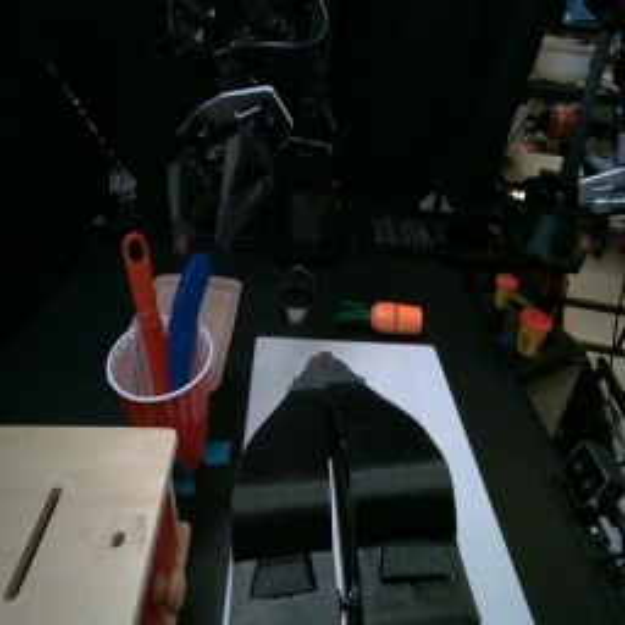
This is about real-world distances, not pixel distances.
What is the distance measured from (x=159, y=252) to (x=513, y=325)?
814 millimetres

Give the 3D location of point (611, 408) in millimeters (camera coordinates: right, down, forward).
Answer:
(1195, 282, 1520)

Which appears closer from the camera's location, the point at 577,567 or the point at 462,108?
the point at 577,567

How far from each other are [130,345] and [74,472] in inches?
4.87

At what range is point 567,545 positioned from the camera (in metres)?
0.398

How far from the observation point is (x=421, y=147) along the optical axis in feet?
2.874

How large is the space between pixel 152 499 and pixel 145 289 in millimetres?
151

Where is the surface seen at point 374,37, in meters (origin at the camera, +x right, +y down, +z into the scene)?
(0.125, -0.428, 0.780)

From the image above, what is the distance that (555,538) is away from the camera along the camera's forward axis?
1.316 ft

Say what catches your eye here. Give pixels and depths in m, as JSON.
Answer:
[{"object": "sushi roll", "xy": [294, 296], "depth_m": 0.612}]

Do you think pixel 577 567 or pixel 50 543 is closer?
pixel 50 543

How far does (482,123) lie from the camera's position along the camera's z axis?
2.689ft

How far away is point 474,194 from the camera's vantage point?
0.884 m

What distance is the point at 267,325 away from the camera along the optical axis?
23.71 inches

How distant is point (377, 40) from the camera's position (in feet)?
2.565

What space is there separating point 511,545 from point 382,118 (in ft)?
2.243

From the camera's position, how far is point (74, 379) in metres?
0.501

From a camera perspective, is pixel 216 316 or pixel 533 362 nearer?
pixel 216 316
